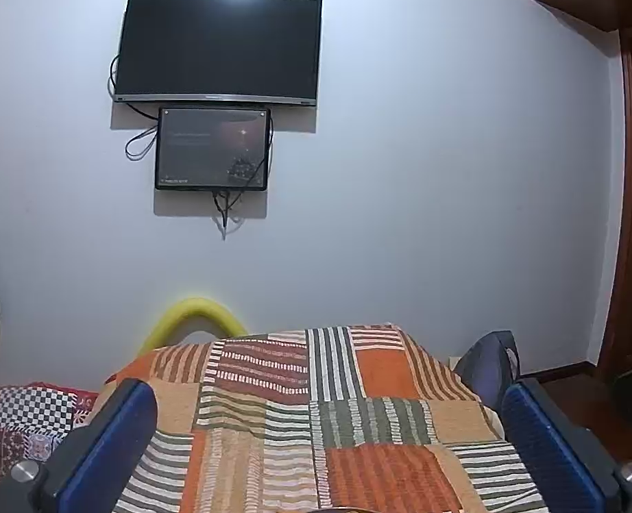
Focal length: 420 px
<question>0.32m: is the patchwork bed at (386, 403) farther than that from the camera?</question>
<answer>Yes.</answer>
<question>Need depth of the surface at (428, 183) from the camera. (Unit: m)</question>
<answer>1.66m.</answer>
<question>From the surface at (173, 218), how far is the patchwork bed at (386, 403), in m?</question>
<answer>1.06m.</answer>
<question>What's the as-the-crow-flies distance from the surface at (360, 176) to the surface at (353, 110), in m?</question>
<answer>0.26m.</answer>
<question>Estimate how far the surface at (401, 196) lies from the surface at (428, 183) in the physical scene. (Unit: m)</question>
<answer>0.14m.</answer>
<question>the depth at the surface at (62, 60), in m?</question>
<answer>1.25m.</answer>
